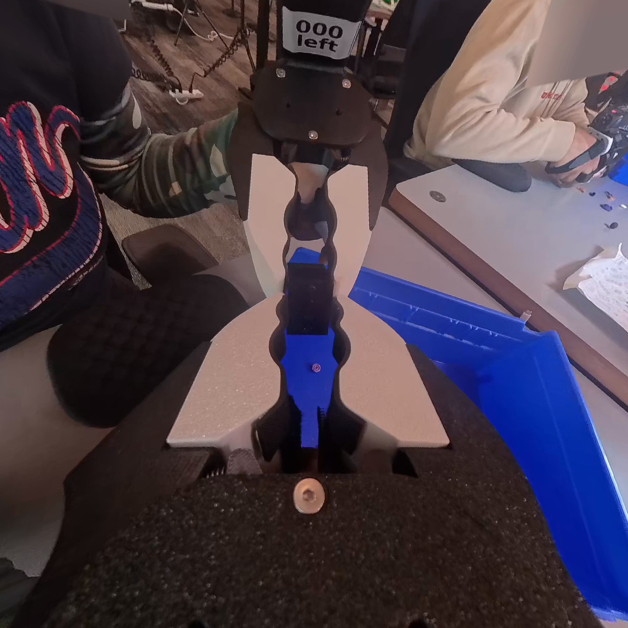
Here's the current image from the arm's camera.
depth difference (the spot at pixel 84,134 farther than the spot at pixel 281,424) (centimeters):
19.0
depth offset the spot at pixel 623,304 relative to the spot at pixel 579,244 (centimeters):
-8.6
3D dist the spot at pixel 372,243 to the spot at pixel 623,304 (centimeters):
43.9
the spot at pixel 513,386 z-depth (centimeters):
29.1
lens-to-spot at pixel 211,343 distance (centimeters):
9.3
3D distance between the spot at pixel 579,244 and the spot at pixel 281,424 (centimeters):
73.3
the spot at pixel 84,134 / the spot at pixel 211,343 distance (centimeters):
32.2
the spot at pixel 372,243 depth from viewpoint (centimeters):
44.6
